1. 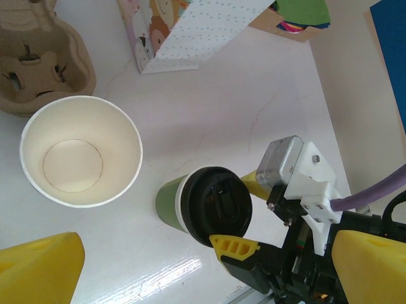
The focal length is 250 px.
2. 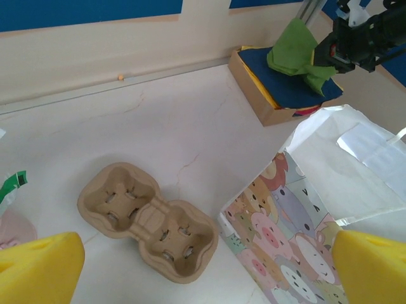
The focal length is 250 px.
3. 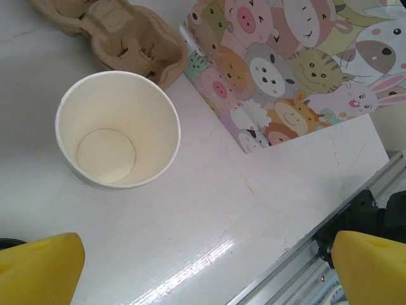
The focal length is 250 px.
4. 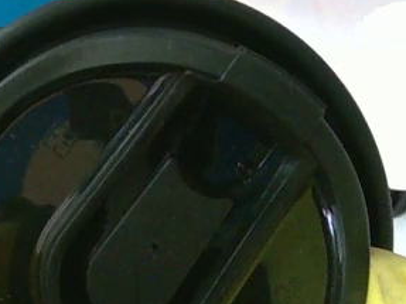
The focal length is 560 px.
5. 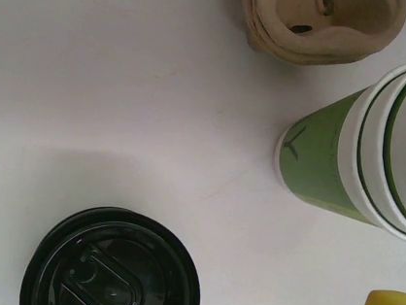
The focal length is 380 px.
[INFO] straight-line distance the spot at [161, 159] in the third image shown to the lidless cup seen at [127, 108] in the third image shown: 6.2 cm
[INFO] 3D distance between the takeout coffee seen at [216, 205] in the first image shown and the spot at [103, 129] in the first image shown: 13.4 cm
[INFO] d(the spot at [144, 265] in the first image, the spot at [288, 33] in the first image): 57.5 cm
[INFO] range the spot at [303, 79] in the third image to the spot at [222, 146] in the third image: 17.1 cm
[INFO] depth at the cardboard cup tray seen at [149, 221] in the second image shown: 36.4 cm
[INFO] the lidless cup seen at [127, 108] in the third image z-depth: 23.2 cm
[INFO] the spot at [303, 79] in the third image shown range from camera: 24.7 cm
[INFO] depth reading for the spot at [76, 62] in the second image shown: 49.0 cm
